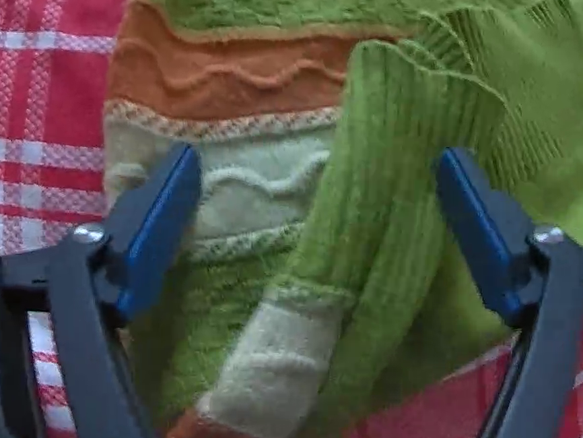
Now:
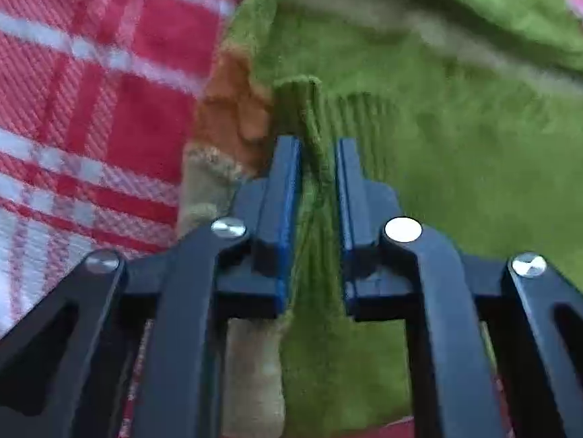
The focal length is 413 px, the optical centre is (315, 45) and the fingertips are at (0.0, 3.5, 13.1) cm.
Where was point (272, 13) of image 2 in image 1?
out of view
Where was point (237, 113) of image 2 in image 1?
[155, 62]
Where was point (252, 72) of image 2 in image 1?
[168, 17]
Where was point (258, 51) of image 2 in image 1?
out of view
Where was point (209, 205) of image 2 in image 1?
[131, 165]
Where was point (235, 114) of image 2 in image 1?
[153, 63]
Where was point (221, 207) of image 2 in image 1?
[146, 166]
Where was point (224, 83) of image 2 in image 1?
[132, 34]
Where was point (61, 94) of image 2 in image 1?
out of view
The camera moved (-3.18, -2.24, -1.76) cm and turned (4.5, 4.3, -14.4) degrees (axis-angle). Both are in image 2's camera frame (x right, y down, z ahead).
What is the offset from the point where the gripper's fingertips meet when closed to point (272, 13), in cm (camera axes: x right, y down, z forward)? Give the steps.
Same point in image 1: out of view, so can't triangulate
Depth: about 16.2 cm
Right of the camera = (x - centre x) * depth / focal length = (272 - 315) * 16.2 / 413 = -1.7 cm
Down from the camera = (y - centre y) * depth / focal length = (13 - 45) * 16.2 / 413 = -1.3 cm
Offset = (right, down, depth) - fingertips = (-1.7, -1.3, 16.2) - (0.0, 3.5, 13.1) = (-1.7, -4.8, 3.1) cm
Is that point where the fingertips would close? no
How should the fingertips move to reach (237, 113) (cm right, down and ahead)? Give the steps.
Same point in image 1: (155, 62)
Lens distortion: small
With the camera's turn undone = (155, 62) rotated by (-4.5, -4.3, 14.4) degrees = (115, 50)
Parallax in x = 115 - 237 = -122 px
Pixels from centre = 115 - 315 = -200 px
Depth = (focal length * move right - pixels from centre * move ahead) / parallax = (413 * (-3.18) - (-200) * (-1.76)) / (-122) = (-1313.34 - 352) / (-122) = -1665.34 / (-122) = 13.7 cm
Right of the camera = (x - centre x) * depth / focal length = (237 - 315) * 13.7 / 413 = -2.6 cm
Down from the camera = (y - centre y) * depth / focal length = (113 - 45) * 13.7 / 413 = 2.3 cm
Offset = (right, down, depth) - fingertips = (-2.6, 2.3, 13.7) - (0.0, 3.5, 13.1) = (-2.6, -1.2, 0.6) cm
Is that point where the fingertips would close? maybe
